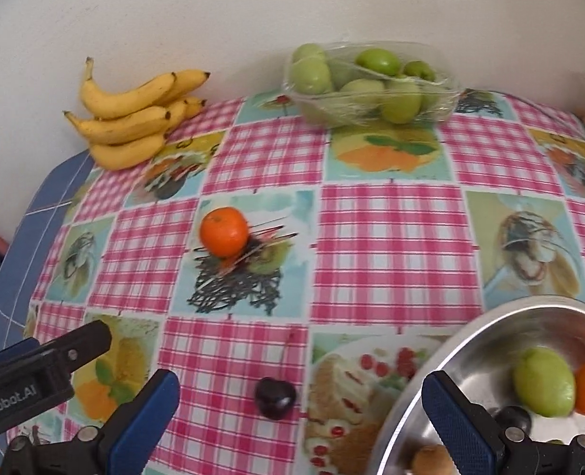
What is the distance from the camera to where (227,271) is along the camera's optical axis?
0.236m

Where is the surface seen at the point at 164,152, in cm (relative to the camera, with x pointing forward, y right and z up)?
(37.4, -17.7, 12.6)

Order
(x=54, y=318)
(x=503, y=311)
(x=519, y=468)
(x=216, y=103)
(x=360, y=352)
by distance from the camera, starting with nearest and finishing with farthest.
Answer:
1. (x=519, y=468)
2. (x=503, y=311)
3. (x=360, y=352)
4. (x=54, y=318)
5. (x=216, y=103)

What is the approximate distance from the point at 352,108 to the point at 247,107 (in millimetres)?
175

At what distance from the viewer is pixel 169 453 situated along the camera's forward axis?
160 millimetres

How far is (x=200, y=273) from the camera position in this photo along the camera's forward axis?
9.50 inches

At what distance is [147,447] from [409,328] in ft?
0.546

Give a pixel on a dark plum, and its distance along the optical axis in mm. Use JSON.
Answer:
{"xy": [275, 397], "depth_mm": 155}

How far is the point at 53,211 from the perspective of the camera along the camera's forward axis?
1.360 feet

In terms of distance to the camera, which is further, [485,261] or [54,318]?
[54,318]

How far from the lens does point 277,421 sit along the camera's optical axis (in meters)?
0.162

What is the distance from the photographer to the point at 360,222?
0.229 m

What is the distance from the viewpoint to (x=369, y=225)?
226mm

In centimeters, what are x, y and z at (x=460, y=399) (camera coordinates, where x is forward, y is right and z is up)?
(7.3, 5.5, -5.0)

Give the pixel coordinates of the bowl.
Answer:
[411,379]

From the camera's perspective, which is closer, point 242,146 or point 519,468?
point 519,468

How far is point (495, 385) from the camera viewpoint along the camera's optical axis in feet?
0.449

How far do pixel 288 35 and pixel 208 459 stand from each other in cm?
46.1

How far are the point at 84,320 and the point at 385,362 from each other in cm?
29.7
